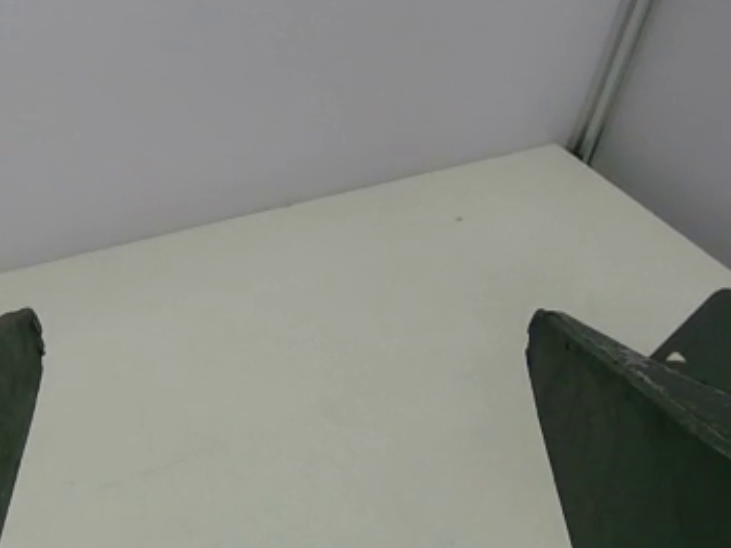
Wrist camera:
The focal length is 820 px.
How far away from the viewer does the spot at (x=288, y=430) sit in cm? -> 64.3 centimetres
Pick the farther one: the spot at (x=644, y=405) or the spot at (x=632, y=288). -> the spot at (x=632, y=288)
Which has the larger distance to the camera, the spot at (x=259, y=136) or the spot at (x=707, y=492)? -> the spot at (x=259, y=136)
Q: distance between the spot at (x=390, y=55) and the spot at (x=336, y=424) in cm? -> 38.0 centimetres
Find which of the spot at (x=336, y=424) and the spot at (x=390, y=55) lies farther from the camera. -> the spot at (x=390, y=55)
